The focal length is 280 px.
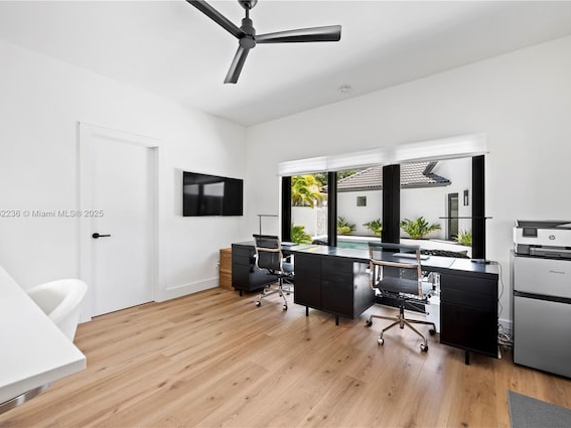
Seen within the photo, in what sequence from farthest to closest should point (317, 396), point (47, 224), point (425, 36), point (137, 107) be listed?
point (137, 107) → point (47, 224) → point (425, 36) → point (317, 396)

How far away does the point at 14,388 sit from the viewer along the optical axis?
622mm

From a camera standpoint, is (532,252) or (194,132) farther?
(194,132)

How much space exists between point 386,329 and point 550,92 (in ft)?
8.70

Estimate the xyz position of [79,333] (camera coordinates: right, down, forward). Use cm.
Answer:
(-209, 122, 288)

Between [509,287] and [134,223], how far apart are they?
14.2 feet

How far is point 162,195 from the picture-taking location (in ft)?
12.6

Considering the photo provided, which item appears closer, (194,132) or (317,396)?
(317,396)

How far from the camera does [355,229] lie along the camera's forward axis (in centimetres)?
386

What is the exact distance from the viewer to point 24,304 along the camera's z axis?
115cm

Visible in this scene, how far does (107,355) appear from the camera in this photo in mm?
2446

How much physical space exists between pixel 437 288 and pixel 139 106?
4.15 meters

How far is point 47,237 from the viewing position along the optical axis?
2914mm

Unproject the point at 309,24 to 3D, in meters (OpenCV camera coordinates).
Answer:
(0.21, -1.59, 2.30)

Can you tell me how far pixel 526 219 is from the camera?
2.51 meters

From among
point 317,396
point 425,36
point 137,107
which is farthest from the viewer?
point 137,107

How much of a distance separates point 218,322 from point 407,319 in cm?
205

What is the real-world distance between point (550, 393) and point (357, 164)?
274 centimetres

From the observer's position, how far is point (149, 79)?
3.30m

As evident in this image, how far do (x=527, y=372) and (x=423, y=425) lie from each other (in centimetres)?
116

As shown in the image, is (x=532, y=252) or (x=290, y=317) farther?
(x=290, y=317)

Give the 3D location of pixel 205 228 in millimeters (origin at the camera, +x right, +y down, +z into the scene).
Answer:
(-1235, 222, 4366)

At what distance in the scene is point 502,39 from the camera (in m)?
2.42
